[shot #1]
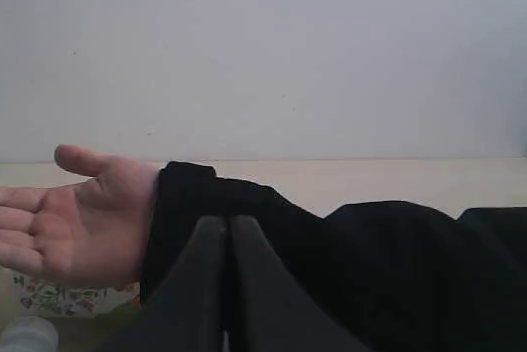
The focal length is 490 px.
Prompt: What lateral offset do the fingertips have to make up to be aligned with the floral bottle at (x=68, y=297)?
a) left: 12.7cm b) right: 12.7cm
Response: a)

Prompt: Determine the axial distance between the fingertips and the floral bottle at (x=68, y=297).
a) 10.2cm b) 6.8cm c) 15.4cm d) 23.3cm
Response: d)

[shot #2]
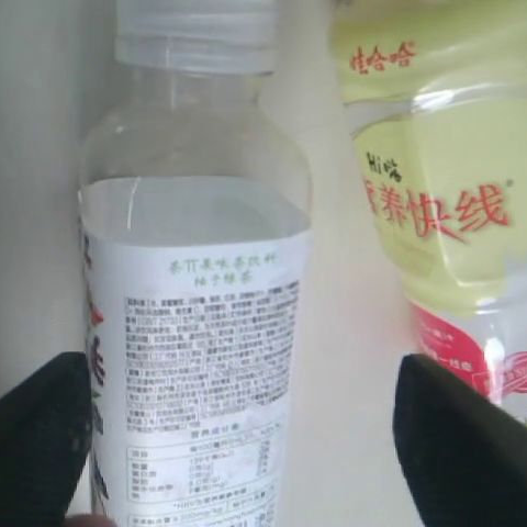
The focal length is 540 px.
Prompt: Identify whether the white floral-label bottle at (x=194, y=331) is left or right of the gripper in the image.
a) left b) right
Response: a)

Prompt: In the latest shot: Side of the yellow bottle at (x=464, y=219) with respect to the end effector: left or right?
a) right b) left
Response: a)

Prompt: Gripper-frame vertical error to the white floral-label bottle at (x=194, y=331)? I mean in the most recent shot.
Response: up: 0.4cm

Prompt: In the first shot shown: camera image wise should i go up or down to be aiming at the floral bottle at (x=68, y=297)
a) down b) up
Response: a)

